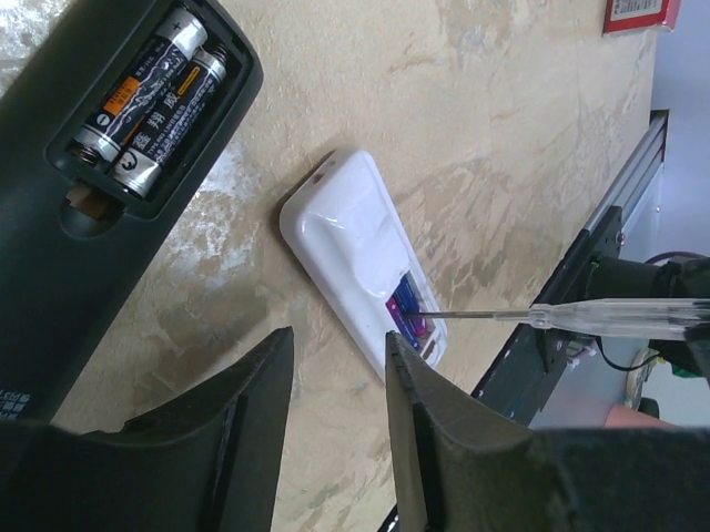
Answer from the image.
What's the camera's distance to point (x=592, y=401)? Roughly is fine.
=> roughly 23 inches
What is the direct line distance between point (x=264, y=278) and point (x=72, y=218)? Roughly is fine.
=> roughly 3 inches
How far away does point (x=297, y=202) sit from the point where this was shot? Roughly is fine.
=> roughly 6 inches
What depth does the camera see point (x=226, y=193) at? Roughly is fine.
=> roughly 6 inches
Report the depth value at point (x=651, y=183). Roughly is fine.
=> roughly 22 inches
How far away from the viewer does point (x=20, y=313) sit? Roughly is fine.
=> roughly 4 inches
Measure the straight-line distance from point (x=297, y=202) to point (x=20, y=313). Roughly is fine.
=> roughly 3 inches
